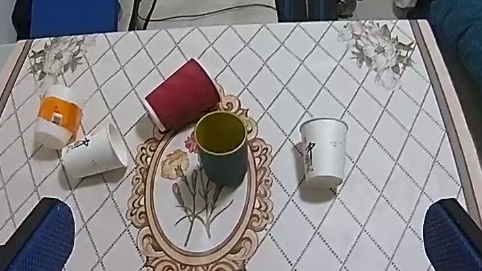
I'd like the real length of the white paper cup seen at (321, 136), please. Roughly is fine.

102 mm

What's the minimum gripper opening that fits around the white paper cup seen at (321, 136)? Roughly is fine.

64 mm

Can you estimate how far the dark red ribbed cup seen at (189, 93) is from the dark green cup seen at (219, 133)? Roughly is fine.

105 mm

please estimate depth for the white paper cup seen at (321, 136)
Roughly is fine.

609 mm

